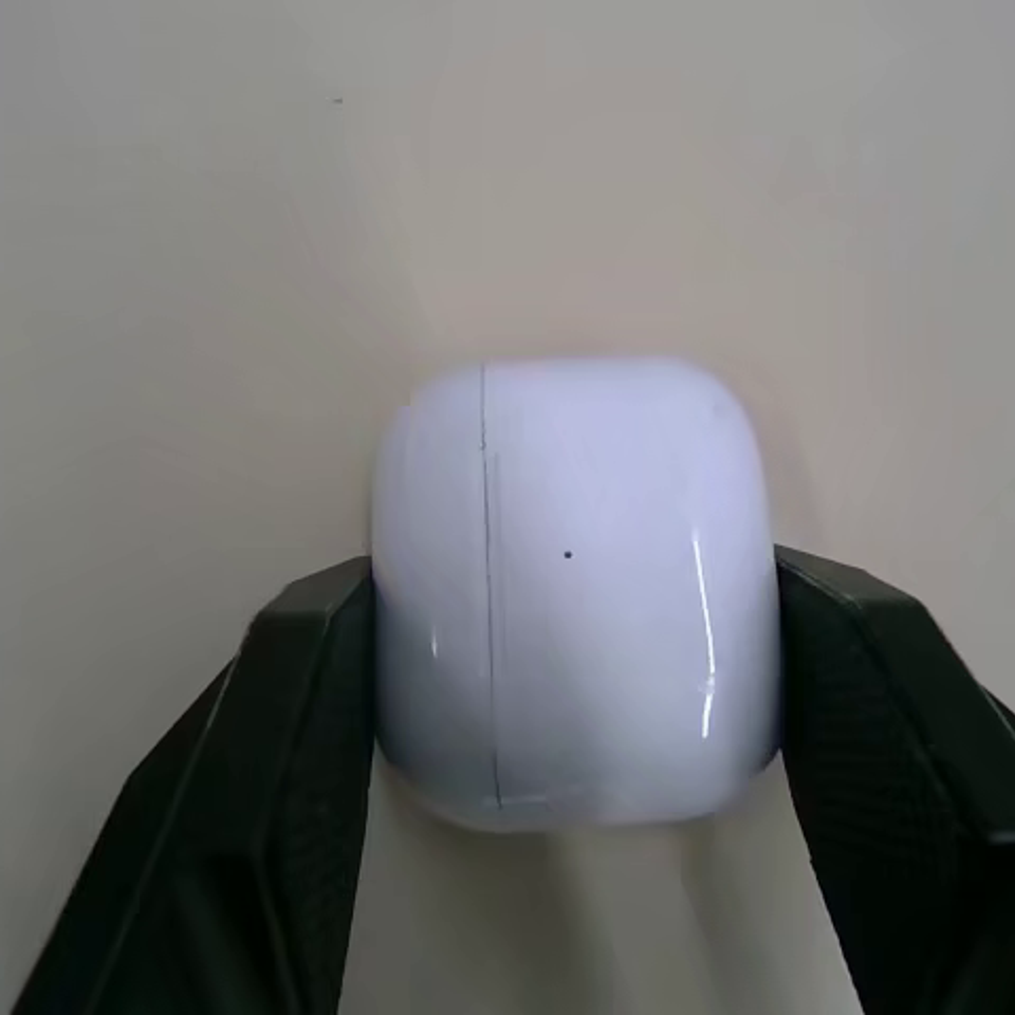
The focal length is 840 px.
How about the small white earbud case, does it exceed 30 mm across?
Yep.
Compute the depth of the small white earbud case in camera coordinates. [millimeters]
81 mm.
